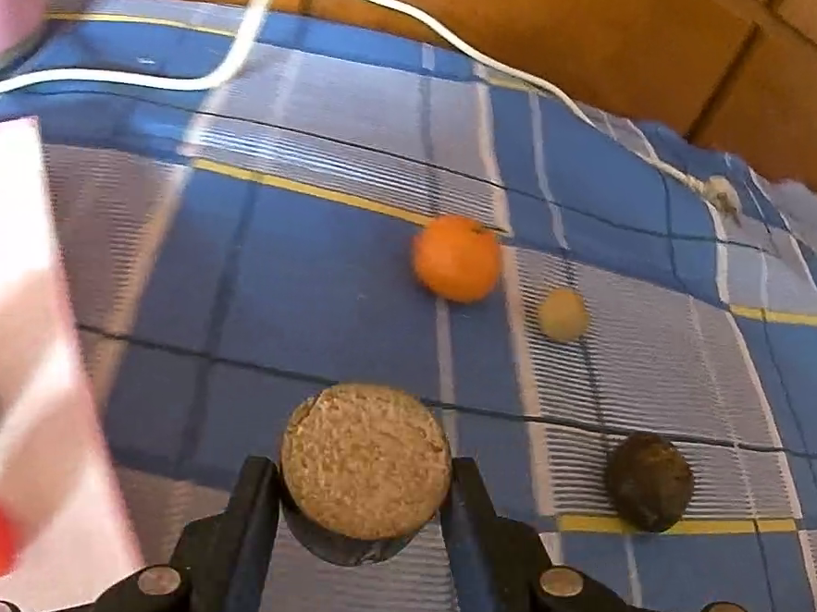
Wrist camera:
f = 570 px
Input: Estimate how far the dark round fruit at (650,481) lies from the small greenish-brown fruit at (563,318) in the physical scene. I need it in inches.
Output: Around 3.3 in
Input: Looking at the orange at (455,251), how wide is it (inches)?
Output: Around 1.5 in
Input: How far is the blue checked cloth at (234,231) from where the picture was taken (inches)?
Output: Around 9.7 in
